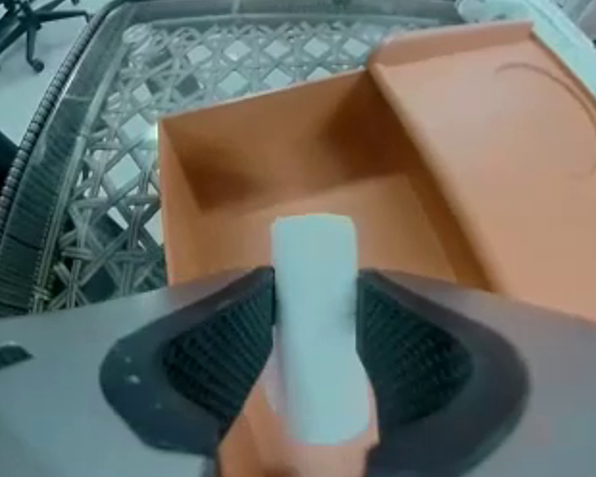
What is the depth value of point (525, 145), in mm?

119 mm.

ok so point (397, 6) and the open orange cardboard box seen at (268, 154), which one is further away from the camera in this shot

Point (397, 6).

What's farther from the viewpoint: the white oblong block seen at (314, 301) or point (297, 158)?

Point (297, 158).

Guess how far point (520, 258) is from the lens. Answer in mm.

108 mm.

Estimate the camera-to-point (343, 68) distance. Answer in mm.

224 mm.

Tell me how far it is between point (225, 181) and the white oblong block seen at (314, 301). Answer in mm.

102 mm.

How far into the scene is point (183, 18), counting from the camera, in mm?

237 mm.

